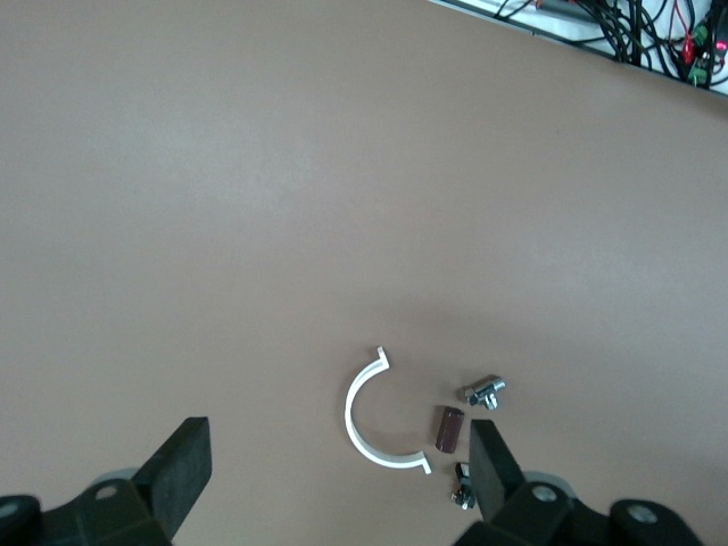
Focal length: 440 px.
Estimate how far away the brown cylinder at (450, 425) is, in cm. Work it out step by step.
Real span: about 6.5 cm
Opposite edges: (444, 452), (455, 409)
Apparent span = sqrt((455 - 444)^2 + (452 - 409)^2) = 44 px
Distance from the camera = focal length * real span / apparent span = 440 * 6.5 / 44 = 65.0 cm
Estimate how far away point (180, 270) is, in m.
0.632
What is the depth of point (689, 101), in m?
0.635
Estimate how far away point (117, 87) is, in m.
0.606
